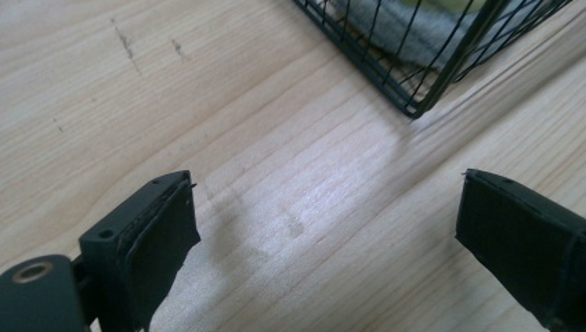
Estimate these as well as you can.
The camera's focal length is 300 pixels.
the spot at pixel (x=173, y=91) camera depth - 135 millimetres
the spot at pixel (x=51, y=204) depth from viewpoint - 121 millimetres
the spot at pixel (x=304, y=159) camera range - 122 millimetres
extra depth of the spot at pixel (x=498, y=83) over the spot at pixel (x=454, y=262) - 21 millimetres
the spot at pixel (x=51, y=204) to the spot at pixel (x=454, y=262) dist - 158 millimetres
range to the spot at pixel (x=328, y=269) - 108 millimetres
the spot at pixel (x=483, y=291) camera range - 102 millimetres
